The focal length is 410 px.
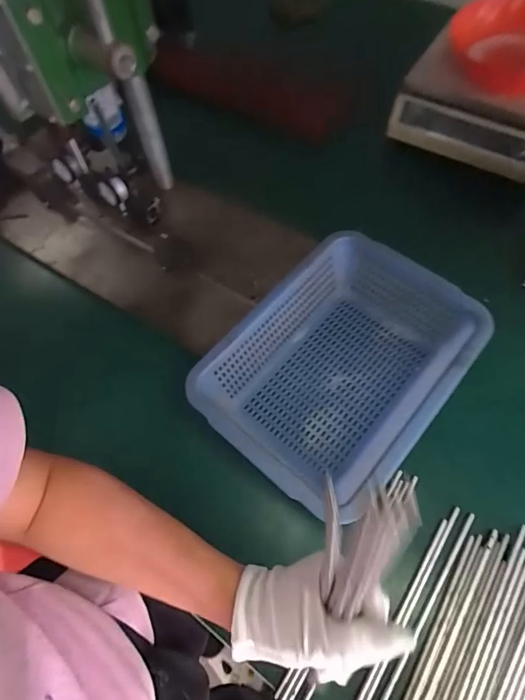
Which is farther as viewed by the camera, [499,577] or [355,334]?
[355,334]

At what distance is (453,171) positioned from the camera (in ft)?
2.190

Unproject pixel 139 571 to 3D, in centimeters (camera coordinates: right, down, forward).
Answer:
(-8.7, 15.8, 30.9)

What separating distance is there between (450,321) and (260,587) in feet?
1.230

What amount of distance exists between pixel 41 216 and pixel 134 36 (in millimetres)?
314

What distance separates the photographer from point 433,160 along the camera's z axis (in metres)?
0.669

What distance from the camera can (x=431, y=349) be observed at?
0.537 metres

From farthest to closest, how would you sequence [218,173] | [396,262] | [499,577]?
[218,173]
[396,262]
[499,577]

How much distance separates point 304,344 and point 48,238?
42.2 cm

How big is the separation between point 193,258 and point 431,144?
0.416 meters

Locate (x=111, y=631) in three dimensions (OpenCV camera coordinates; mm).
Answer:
(-118, 222, 342)

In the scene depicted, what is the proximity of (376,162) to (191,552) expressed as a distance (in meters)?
0.710

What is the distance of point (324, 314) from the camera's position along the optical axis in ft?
1.909

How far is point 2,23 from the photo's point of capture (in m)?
0.368

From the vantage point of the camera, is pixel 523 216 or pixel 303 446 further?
pixel 523 216

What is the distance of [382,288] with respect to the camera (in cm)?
54.9

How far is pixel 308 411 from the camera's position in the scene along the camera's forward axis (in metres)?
0.530

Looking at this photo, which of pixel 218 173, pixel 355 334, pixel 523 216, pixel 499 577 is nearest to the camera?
pixel 499 577

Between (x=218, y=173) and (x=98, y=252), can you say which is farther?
(x=218, y=173)

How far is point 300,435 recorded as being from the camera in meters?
0.518

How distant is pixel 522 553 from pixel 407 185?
0.632 metres

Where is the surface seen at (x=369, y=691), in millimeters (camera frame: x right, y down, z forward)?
(102, 323, 401)

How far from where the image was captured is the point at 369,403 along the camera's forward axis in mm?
527
